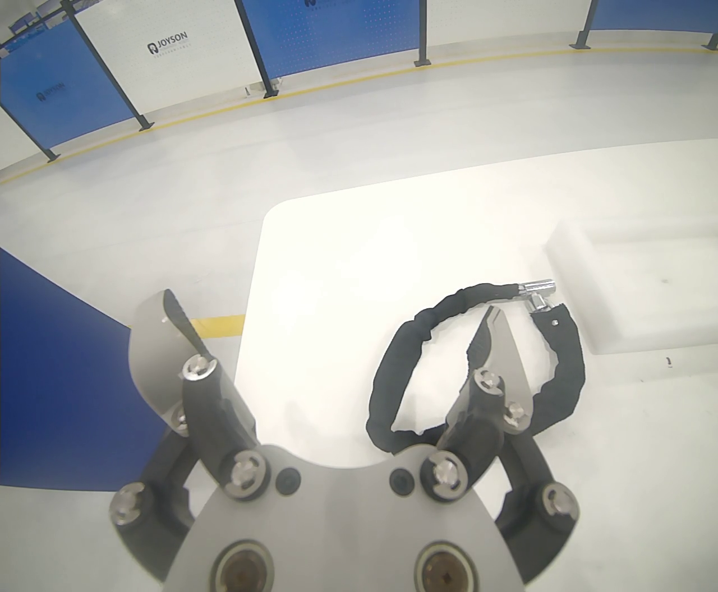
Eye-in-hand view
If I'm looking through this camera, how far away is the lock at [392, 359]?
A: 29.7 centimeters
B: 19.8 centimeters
A

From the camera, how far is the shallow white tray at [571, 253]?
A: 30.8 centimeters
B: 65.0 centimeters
A

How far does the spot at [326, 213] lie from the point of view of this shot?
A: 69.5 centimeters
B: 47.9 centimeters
B

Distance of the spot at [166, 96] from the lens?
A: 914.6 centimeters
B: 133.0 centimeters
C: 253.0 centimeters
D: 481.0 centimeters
C

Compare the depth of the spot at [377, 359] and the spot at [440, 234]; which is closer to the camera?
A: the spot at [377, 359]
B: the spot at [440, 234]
A

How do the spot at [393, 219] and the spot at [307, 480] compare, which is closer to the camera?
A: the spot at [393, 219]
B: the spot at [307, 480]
B

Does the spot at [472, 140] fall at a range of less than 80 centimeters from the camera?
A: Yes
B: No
B

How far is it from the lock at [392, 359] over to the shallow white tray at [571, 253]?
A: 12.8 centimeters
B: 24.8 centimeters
B

